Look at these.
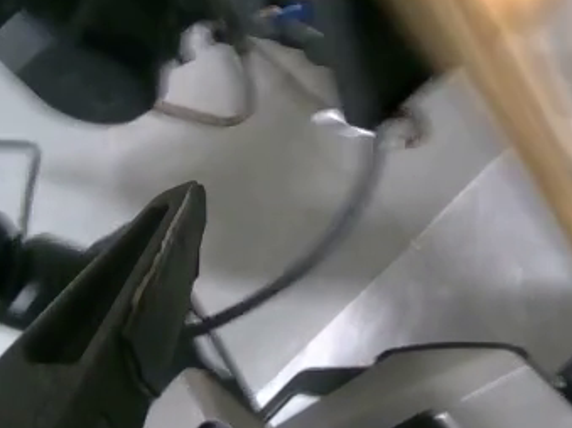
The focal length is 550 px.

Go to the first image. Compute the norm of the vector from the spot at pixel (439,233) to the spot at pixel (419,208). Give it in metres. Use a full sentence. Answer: Going straight from the spot at pixel (439,233) to the spot at pixel (419,208) covers 0.056 m.
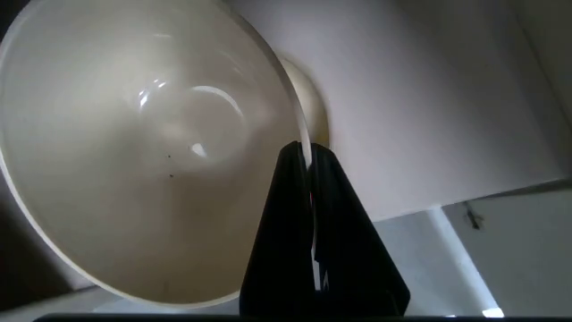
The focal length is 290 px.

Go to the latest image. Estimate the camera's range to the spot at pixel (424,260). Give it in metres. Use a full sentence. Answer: The z-distance from the camera to the spot at pixel (424,260) is 0.597 m.
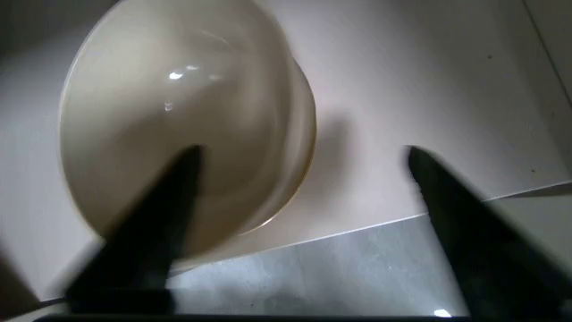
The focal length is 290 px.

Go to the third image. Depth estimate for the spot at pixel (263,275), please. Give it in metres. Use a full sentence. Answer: The distance between the lens and the spot at pixel (263,275) is 0.638 m.
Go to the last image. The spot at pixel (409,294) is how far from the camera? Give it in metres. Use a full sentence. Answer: The image puts the spot at pixel (409,294) at a depth of 0.582 m.
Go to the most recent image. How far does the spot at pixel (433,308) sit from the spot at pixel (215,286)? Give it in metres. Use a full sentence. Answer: The direct distance between the spot at pixel (215,286) and the spot at pixel (433,308) works out to 0.457 m.
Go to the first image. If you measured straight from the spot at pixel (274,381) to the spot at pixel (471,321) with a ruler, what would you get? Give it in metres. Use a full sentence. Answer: The distance from the spot at pixel (274,381) to the spot at pixel (471,321) is 0.409 m.
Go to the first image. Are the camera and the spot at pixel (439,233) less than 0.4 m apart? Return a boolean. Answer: False
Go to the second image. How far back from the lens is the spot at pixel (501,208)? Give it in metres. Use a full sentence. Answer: The z-distance from the camera to the spot at pixel (501,208) is 0.359 m.
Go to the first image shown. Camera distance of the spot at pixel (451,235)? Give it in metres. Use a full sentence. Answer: The camera's distance to the spot at pixel (451,235) comes out to 0.885 m.
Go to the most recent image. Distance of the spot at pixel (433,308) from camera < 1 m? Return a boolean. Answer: True
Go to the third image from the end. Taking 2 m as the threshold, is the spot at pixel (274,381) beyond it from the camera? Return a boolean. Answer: False
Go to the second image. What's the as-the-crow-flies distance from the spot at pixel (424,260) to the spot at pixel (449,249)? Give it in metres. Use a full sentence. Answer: As the crow flies, the spot at pixel (424,260) to the spot at pixel (449,249) is 0.055 m.
